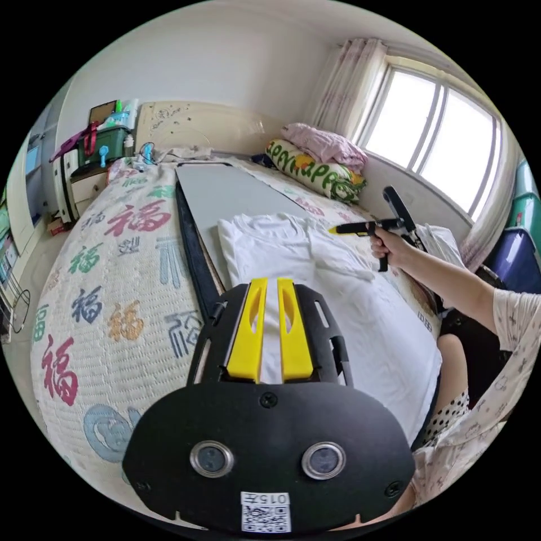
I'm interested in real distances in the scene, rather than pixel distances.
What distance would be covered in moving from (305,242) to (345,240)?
395 millimetres

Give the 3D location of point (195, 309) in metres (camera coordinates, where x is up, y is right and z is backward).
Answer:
(-0.088, -0.209, -0.403)

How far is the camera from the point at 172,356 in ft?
0.998

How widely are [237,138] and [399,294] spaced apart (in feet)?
10.837

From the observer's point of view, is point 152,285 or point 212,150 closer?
point 152,285

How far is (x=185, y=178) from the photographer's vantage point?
1070mm

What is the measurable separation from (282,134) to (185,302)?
3.126 meters

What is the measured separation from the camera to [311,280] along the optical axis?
0.579m

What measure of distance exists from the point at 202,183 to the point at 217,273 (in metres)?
0.962

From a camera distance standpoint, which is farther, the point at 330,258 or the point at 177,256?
the point at 330,258

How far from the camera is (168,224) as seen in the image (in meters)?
0.625

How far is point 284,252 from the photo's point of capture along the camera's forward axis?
2.117 ft

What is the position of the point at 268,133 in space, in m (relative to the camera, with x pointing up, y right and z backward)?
(2.785, -0.068, -2.346)

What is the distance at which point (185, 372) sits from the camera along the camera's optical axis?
0.292 metres

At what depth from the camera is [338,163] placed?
5.612 feet

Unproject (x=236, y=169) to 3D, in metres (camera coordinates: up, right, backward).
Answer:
(1.302, -0.424, -1.642)

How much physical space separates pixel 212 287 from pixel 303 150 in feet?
8.226

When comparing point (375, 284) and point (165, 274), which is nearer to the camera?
point (165, 274)

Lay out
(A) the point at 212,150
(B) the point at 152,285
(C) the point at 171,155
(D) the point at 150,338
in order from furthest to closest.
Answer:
(A) the point at 212,150, (C) the point at 171,155, (B) the point at 152,285, (D) the point at 150,338

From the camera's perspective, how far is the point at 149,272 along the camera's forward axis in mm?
431

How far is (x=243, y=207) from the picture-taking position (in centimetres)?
85.5

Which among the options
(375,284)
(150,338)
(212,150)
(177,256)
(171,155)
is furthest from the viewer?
(212,150)

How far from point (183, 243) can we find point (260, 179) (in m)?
1.376
